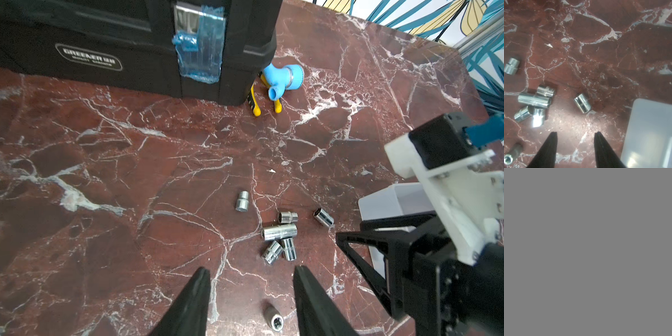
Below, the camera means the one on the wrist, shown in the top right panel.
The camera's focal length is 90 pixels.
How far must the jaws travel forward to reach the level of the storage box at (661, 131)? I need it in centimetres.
It's 3.4cm.
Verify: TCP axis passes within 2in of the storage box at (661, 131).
no
